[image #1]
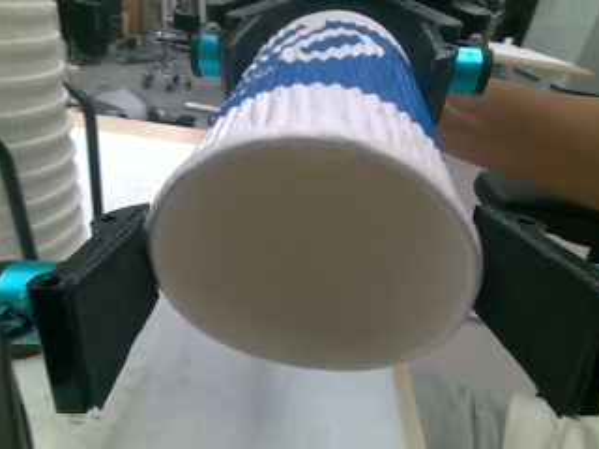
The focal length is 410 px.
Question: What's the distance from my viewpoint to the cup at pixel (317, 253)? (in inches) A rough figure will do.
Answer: 3 inches

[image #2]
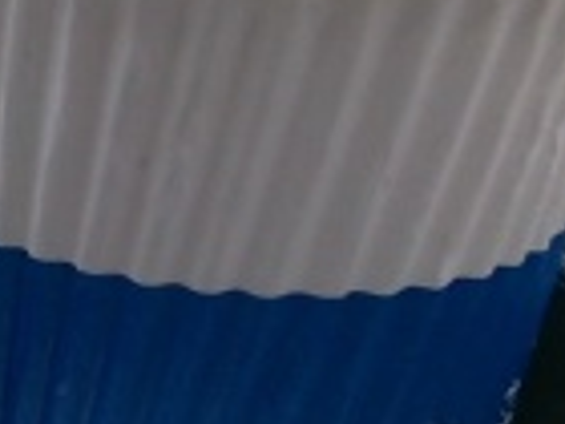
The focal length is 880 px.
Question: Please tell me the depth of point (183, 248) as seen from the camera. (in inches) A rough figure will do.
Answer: 2 inches

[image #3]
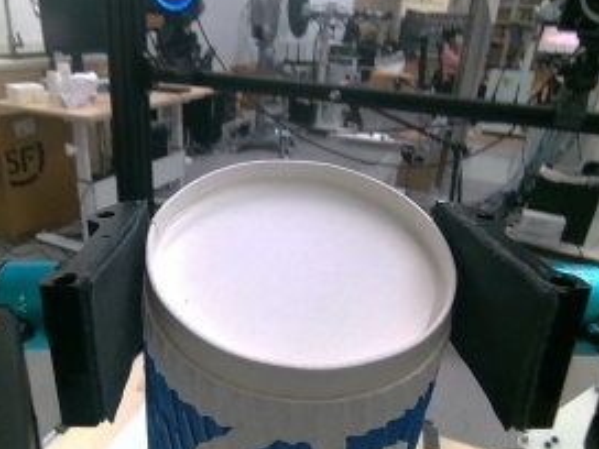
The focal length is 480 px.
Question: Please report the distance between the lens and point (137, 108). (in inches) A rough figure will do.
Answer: 50 inches

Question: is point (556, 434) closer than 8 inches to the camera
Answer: no

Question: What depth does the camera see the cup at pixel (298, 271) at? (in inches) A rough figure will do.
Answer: 4 inches

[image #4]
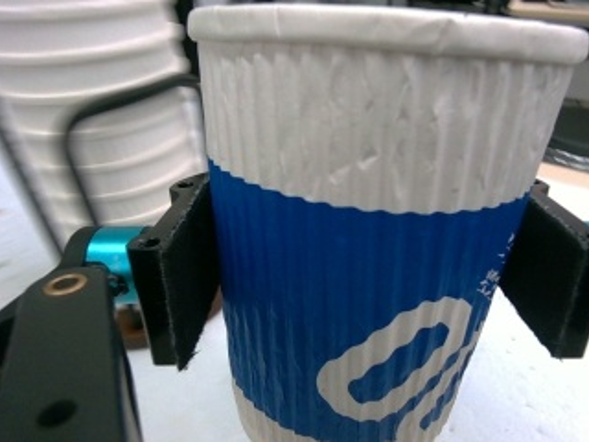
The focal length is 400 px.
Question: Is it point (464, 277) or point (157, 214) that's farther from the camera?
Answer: point (157, 214)

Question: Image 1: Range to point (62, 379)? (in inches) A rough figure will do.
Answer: 3 inches

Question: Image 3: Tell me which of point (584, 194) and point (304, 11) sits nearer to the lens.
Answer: point (584, 194)

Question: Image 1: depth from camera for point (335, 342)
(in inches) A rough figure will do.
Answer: 4 inches

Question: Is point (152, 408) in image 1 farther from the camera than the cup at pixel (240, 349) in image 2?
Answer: yes

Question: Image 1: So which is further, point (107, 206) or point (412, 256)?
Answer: point (107, 206)

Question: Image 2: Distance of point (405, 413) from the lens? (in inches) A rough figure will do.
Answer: 3 inches

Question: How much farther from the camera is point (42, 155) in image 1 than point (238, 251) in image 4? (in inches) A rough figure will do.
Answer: 4 inches

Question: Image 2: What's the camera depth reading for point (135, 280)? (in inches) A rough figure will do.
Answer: 2 inches

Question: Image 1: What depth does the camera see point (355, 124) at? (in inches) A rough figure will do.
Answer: 3 inches

